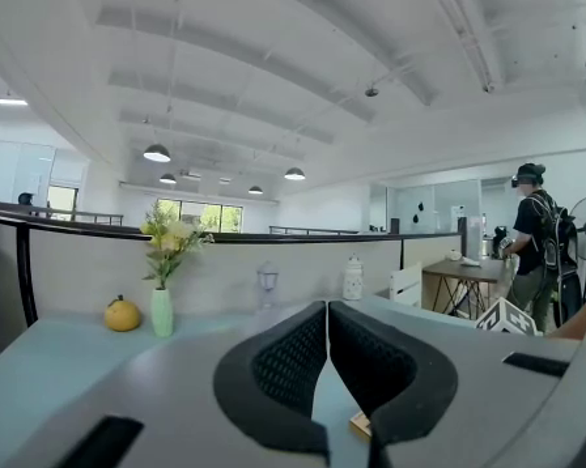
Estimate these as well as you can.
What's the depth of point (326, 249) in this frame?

890 mm

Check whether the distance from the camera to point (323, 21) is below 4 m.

yes

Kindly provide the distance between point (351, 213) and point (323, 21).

4069 mm

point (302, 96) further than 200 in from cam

no

